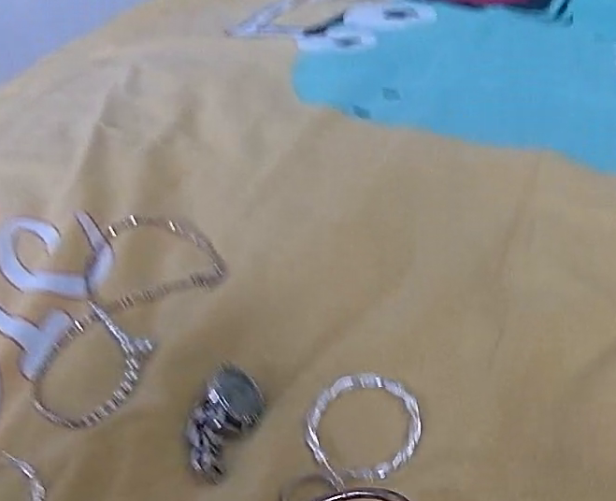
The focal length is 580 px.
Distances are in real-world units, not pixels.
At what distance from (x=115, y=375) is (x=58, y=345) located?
4.2 cm

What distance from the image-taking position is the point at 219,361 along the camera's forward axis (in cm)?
22.2

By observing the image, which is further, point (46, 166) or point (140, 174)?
point (46, 166)

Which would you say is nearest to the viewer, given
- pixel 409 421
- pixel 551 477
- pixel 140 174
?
pixel 551 477

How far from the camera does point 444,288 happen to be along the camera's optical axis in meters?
0.223

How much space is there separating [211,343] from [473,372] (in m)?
0.104

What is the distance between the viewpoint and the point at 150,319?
0.816ft

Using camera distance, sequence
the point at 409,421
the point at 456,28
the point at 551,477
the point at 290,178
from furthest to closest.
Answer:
the point at 456,28 > the point at 290,178 > the point at 409,421 > the point at 551,477

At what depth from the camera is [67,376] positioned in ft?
0.758

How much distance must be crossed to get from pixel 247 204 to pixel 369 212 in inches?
2.62

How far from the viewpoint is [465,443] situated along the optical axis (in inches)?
6.71

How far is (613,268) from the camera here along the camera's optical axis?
21.4 centimetres

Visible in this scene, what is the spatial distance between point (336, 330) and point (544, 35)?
1.159 feet

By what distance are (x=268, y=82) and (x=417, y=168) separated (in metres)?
0.175

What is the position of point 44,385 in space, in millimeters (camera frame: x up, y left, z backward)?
(-51, 117, -228)

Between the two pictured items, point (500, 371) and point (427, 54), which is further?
point (427, 54)

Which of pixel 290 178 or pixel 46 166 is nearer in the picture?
pixel 290 178

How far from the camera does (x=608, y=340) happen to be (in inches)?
7.38

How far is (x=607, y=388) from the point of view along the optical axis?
0.173 meters

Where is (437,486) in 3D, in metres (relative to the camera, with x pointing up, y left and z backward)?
(-0.071, -0.039, -0.161)

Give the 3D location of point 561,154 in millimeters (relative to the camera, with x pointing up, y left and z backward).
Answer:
(56, -131, -286)

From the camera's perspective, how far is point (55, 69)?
0.620 metres

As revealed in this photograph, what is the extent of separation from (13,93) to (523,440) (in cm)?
64.4
